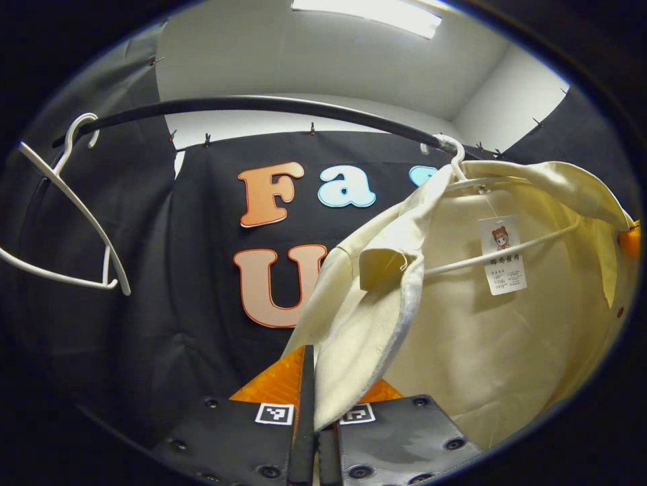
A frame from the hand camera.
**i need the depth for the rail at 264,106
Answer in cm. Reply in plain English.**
The depth of the rail at 264,106 is 16.1 centimetres.

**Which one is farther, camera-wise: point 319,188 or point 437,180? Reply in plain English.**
Between point 437,180 and point 319,188, the one that lies farther from the camera is point 319,188.

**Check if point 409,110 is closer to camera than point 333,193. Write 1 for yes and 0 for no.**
0

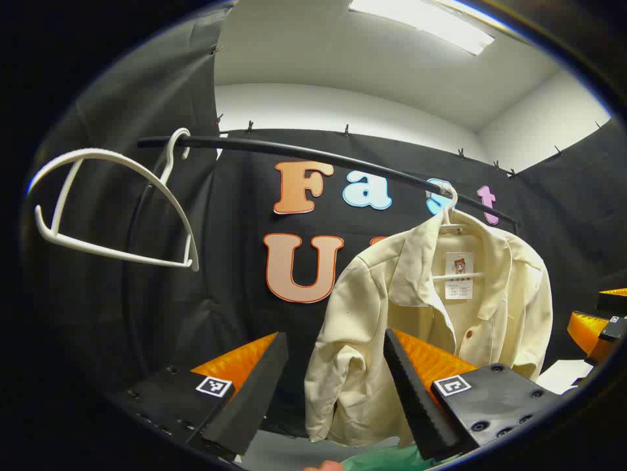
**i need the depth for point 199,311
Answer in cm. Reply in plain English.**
The depth of point 199,311 is 72.1 centimetres.

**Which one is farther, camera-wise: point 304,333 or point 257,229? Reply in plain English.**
Between point 257,229 and point 304,333, the one that lies farther from the camera is point 257,229.

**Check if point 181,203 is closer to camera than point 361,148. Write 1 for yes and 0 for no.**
1

